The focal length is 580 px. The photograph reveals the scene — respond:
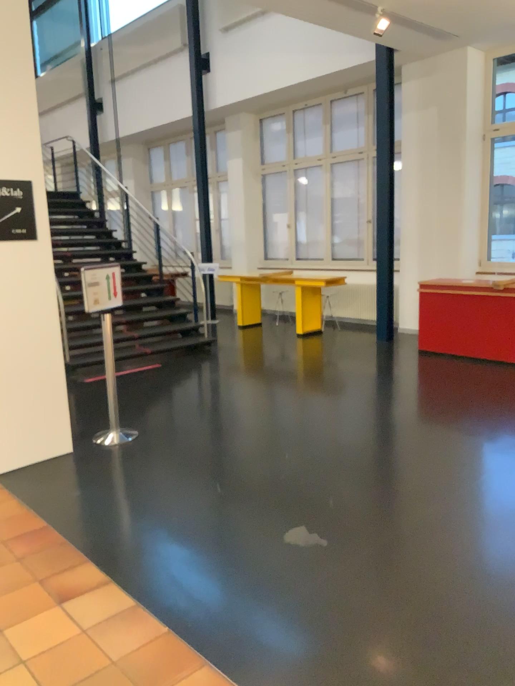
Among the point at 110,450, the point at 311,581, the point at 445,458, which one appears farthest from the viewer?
the point at 110,450

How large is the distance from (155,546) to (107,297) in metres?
2.15

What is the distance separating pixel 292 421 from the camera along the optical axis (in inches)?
184

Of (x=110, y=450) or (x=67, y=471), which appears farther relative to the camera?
(x=110, y=450)

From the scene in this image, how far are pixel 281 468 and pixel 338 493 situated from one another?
0.50 m

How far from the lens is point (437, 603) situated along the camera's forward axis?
7.86 feet

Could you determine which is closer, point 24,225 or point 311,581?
point 311,581

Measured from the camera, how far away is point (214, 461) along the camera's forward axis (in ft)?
13.1

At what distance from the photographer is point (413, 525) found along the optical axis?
119 inches

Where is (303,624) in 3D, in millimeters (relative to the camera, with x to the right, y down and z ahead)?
(186, 1153, 2293)

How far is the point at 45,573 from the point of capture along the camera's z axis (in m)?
2.71

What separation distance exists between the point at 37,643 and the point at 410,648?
1433 millimetres

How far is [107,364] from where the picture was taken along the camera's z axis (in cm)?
429

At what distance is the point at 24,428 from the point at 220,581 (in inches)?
83.2

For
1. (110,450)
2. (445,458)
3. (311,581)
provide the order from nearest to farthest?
(311,581) < (445,458) < (110,450)

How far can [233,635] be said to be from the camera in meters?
2.25

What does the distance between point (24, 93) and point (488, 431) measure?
13.3 ft

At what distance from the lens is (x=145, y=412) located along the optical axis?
16.3ft

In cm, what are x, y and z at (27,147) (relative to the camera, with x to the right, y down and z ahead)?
(-154, -126, 385)

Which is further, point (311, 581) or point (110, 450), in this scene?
point (110, 450)

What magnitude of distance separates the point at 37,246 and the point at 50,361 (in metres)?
0.82

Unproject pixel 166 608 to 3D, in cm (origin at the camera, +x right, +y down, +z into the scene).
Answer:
(-38, 115, 243)

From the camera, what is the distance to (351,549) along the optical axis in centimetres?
282
